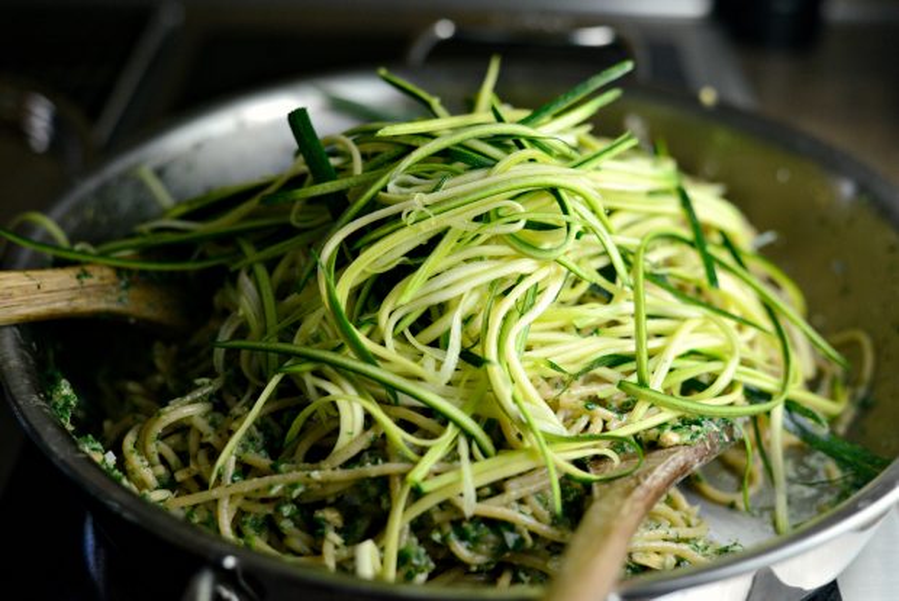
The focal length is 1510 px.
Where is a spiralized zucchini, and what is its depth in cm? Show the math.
Position in the image: (458, 346)
Edges: (110, 386), (801, 305)
Apparent span = sqrt((801 - 110)^2 + (386 - 305)^2) = 696 px
Actual span ≈ 21.0 cm
Distance = focal length * actual span / apparent span = 1510 * 21.0 / 696 = 45.6 cm
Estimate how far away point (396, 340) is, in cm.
44.9
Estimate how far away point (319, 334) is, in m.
0.454
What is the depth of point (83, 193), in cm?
55.7
